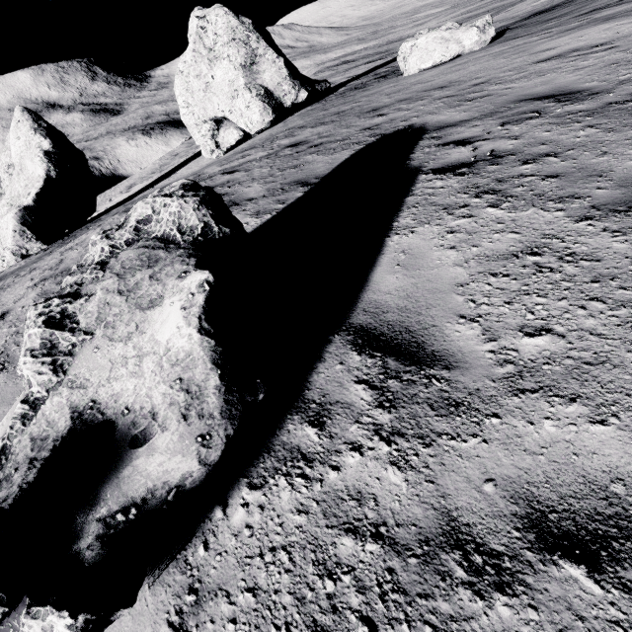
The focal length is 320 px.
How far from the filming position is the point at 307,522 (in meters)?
1.63

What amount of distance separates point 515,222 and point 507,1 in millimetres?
104057

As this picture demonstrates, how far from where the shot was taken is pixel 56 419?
1.70 m

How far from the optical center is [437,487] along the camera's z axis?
61.5 inches

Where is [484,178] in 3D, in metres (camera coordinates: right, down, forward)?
(1.97, -1.61, 3.69)

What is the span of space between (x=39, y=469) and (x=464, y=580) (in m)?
1.93

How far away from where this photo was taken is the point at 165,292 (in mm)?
2029

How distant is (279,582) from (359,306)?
74.2 inches

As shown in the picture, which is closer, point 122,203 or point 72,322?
point 72,322

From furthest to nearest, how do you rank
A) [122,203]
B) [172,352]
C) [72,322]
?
[122,203], [72,322], [172,352]

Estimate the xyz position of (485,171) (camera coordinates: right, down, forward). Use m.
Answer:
(2.05, -1.75, 3.82)

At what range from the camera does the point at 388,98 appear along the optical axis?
9.77 metres

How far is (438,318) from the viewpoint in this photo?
92.1 inches

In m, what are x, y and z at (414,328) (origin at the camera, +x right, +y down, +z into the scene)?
(0.73, 0.09, 2.35)

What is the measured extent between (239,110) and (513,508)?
1866cm

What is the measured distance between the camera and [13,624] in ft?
4.41

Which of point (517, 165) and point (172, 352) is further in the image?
point (517, 165)

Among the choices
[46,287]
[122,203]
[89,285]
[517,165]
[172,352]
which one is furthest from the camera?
[122,203]

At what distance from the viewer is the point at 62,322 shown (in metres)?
1.93

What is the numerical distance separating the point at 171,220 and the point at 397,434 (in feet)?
7.10

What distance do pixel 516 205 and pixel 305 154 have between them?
5.51 meters

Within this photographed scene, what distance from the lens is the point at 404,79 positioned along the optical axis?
1206 centimetres

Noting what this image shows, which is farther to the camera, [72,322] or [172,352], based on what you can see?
[72,322]
